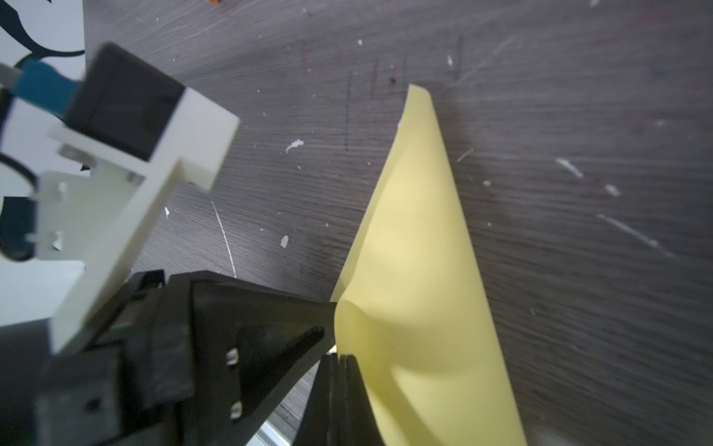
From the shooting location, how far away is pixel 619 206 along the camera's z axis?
0.270 feet

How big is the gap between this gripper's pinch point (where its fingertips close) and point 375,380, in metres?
0.032

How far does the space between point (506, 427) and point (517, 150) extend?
103 mm

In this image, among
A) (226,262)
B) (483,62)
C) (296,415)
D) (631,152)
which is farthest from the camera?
(226,262)

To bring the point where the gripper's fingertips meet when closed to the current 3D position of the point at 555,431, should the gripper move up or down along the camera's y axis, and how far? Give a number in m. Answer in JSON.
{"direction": "down", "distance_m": 0.024}

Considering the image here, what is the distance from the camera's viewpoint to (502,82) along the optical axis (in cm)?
9.7

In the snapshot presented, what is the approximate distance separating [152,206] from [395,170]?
9.9 centimetres

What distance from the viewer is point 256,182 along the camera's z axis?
18.7 centimetres

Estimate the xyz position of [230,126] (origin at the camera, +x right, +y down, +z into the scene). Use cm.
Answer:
(-4.4, -3.5, 9.5)

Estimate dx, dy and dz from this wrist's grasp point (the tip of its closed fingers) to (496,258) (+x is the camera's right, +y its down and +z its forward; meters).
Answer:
(0.062, -0.037, 0.008)

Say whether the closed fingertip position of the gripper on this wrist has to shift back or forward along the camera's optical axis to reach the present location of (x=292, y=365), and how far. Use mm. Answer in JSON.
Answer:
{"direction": "forward", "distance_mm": 23}

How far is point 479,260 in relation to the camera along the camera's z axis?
0.106 meters

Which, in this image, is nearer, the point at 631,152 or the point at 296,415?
the point at 631,152

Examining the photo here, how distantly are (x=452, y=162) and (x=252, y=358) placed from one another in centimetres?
11.7

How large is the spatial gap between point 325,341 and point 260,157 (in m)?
0.125

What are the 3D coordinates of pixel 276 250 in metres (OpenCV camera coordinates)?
(-0.049, 0.017, 0.179)

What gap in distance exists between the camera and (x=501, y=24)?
0.316ft

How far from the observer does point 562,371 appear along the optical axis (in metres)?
0.093

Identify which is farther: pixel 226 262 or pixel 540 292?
pixel 226 262

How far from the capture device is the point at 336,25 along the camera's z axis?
13.8 centimetres

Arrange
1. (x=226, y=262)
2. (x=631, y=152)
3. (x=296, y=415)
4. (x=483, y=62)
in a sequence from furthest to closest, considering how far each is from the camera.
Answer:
1. (x=226, y=262)
2. (x=296, y=415)
3. (x=483, y=62)
4. (x=631, y=152)

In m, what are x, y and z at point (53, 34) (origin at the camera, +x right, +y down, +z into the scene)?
(-0.515, -0.314, 0.438)

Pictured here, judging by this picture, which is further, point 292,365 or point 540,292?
point 292,365

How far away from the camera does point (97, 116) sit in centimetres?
8.0

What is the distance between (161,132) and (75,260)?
53mm

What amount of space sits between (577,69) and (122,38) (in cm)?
47.1

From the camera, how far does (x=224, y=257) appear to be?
217mm
